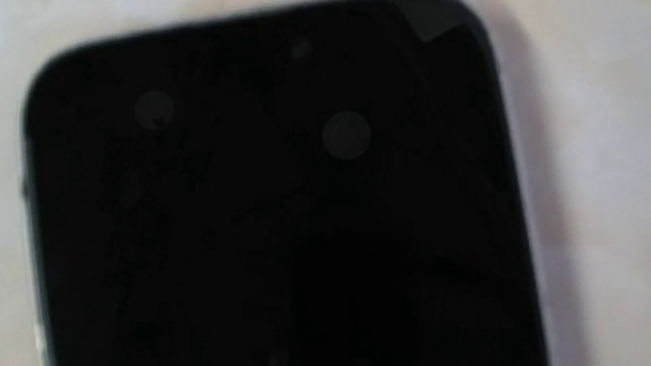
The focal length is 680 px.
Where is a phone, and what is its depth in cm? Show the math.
Pixel: (297, 358)
Edges: (44, 330), (531, 265)
Size in the image = sqrt((531 - 44)**2 + (330 - 265)**2) = 491 px
Actual size ~ 7.1 cm
Depth = focal length * actual size / size in the image = 680 * 7.1 / 491 = 9.8 cm
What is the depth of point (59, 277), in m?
0.095
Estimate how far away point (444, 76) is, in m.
0.096
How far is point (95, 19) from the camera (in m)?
0.104
